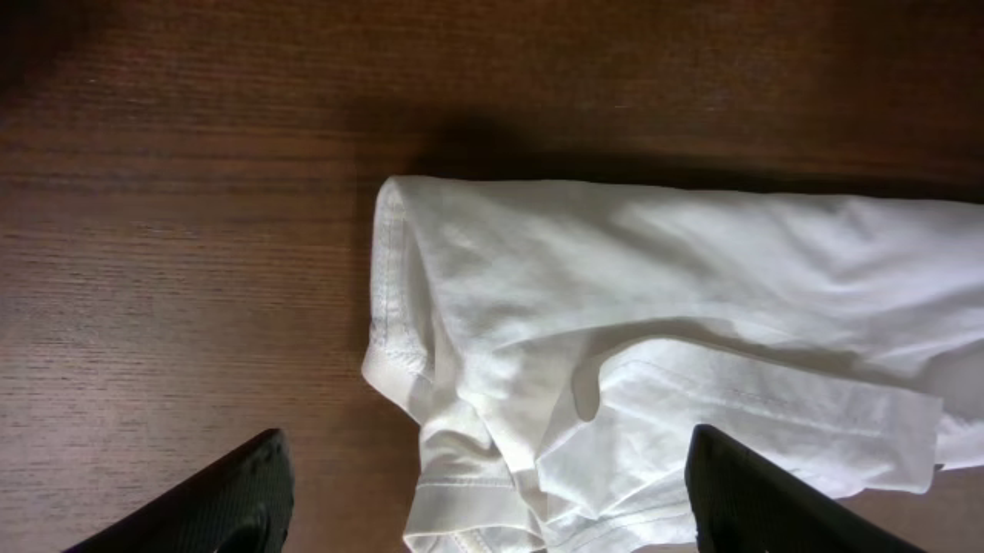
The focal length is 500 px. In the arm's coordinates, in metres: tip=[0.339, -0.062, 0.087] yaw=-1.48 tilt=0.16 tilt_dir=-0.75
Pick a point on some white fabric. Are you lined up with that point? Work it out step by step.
White fabric: pixel (606, 314)
Going straight down, the gripper lands at: (464, 300)
Offset right in the image ≈ 0.051 m
Offset up in the image ≈ -0.010 m
Image right, in the arm's axes = (cos(yaw), sin(yaw)) = (cos(-1.48), sin(-1.48)) = (0.091, -0.996)
Image up, in the arm's axes = (-sin(yaw), cos(yaw)) = (0.996, 0.091)
Move = offset right × image right + offset up × image up = 0.051 × (0.091, -0.996) + (-0.010) × (0.996, 0.091) = (-0.005, -0.052) m
Goal = tip + move = (0.339, -0.062) + (-0.005, -0.052) = (0.334, -0.114) m
Distance to move = √((-0.005)² + (-0.052)²) = 0.052 m
Lined up (within 0.02 m)? 0.052 ≥ 0.02, so no
